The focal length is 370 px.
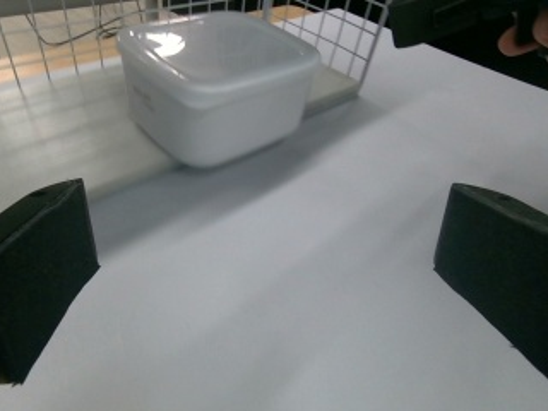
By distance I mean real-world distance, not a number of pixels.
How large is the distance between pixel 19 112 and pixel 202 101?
0.565ft

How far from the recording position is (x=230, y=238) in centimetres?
23.8

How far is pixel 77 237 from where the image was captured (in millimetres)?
82

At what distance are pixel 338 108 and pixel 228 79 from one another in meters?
0.186

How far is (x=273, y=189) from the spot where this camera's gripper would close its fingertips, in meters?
0.169

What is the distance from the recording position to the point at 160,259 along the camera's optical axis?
0.216 m

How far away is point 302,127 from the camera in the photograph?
350 mm

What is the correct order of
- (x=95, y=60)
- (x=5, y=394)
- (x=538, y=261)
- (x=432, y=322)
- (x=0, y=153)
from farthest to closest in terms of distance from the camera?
(x=95, y=60) > (x=0, y=153) > (x=432, y=322) > (x=5, y=394) > (x=538, y=261)

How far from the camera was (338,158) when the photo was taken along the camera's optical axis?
0.323 m

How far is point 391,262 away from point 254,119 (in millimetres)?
133

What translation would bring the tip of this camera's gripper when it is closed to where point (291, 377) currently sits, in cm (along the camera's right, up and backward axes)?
(0.9, -8.1, -6.9)

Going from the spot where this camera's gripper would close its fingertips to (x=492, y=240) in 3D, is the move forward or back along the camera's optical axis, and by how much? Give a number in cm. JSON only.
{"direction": "back", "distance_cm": 2.9}

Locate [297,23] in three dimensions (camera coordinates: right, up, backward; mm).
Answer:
(32, 263, -539)

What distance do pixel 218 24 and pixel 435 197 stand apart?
0.219m

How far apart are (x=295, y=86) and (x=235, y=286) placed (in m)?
0.147

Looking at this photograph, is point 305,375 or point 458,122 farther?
point 458,122

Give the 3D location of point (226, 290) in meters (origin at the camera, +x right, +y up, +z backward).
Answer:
(-0.027, -0.048, -0.210)

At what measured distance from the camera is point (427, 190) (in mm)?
310

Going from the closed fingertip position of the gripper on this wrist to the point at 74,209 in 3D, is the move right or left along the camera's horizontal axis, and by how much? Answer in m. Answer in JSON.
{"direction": "left", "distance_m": 0.045}

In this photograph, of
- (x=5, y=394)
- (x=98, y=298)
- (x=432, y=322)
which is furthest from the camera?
(x=432, y=322)

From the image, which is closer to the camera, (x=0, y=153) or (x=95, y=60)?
(x=0, y=153)

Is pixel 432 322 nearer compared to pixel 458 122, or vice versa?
pixel 432 322

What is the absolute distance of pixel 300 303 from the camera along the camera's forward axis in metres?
0.212

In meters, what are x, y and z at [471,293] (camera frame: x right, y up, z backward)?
(0.045, -0.020, -0.089)

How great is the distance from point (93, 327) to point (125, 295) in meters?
0.023

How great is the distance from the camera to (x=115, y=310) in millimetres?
188

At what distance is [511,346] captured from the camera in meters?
0.217
